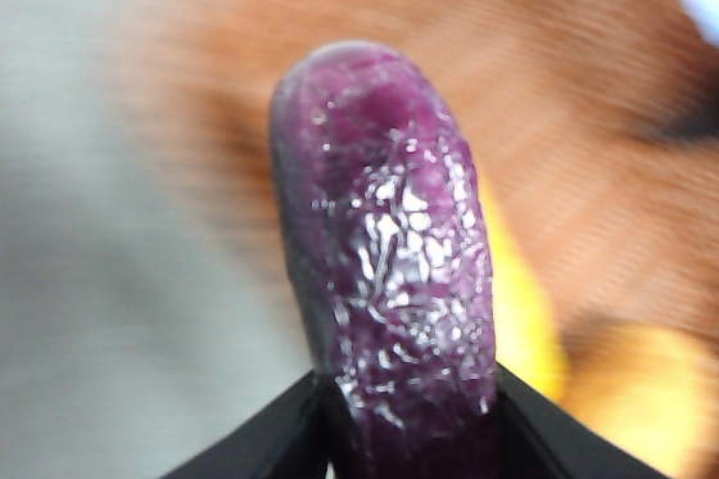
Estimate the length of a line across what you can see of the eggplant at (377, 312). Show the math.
Actual size ~ 3.8 cm
Edge pixels: (304, 324), (492, 295)
Apparent size = sqrt((492 - 304)**2 + (324 - 295)**2) = 190 px
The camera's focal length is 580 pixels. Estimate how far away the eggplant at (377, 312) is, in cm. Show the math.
Depth = focal length * actual size / apparent size = 580 * 3.8 / 190 = 11.6 cm
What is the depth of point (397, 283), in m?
0.109
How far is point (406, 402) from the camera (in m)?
0.114
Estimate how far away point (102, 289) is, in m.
0.357
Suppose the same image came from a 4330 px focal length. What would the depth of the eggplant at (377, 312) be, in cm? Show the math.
Depth = focal length * actual size / apparent size = 4330 * 3.8 / 190 = 86.6 cm
